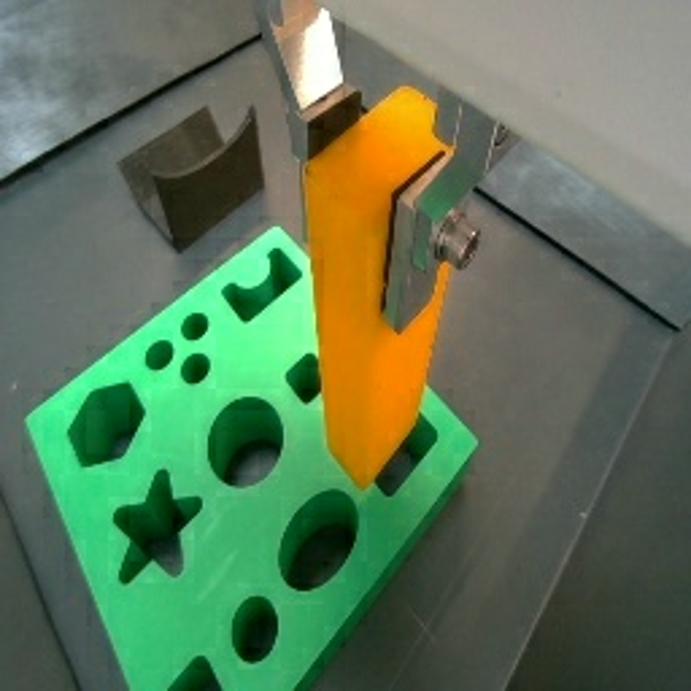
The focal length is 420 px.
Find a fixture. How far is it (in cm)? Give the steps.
Location: (195, 176)
Edges: (144, 210), (257, 135)
Span in the image = sqrt((257 - 144)^2 + (210 - 135)^2) = 136 px
Real span ≈ 14.2 cm
Depth = focal length * real span / span in the image = 420 * 14.2 / 136 = 43.9 cm
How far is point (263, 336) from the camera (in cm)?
33.2
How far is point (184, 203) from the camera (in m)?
0.425
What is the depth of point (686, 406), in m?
0.296
